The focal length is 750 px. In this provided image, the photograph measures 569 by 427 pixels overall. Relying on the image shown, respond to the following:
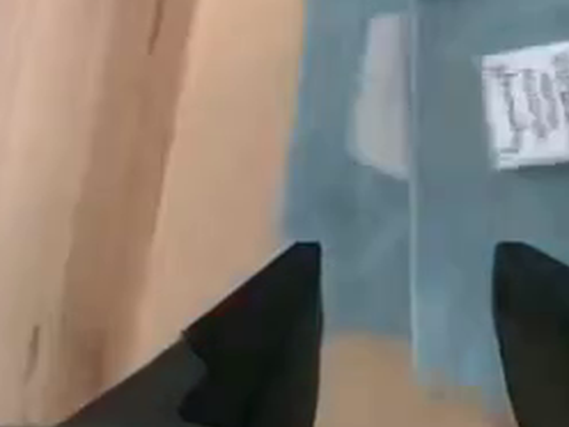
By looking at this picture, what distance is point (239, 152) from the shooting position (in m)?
0.187

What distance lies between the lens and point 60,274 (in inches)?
7.91

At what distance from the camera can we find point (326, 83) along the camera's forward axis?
0.181 meters

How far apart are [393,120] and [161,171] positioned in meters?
0.061

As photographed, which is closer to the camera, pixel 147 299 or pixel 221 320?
pixel 221 320

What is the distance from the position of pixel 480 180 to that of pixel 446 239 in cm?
1.6

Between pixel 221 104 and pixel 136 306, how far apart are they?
0.056 m

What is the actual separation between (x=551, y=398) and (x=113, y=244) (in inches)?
5.34

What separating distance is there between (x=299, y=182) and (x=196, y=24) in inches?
1.92

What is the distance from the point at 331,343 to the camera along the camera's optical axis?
0.600ft

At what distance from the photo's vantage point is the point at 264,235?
0.186 m

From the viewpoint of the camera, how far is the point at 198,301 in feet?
0.629

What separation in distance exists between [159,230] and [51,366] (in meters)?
0.046

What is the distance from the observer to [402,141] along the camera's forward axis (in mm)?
177

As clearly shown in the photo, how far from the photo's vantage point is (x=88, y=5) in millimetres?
196

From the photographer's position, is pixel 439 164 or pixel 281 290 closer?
pixel 281 290

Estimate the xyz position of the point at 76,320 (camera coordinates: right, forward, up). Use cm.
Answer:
(-5.3, 20.0, -2.7)

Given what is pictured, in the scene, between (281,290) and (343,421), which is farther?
(343,421)

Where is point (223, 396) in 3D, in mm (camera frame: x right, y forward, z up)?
(-5, 65, -15)

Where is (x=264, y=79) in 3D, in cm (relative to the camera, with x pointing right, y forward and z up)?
(-0.5, 18.5, 3.4)

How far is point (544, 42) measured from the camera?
0.547ft
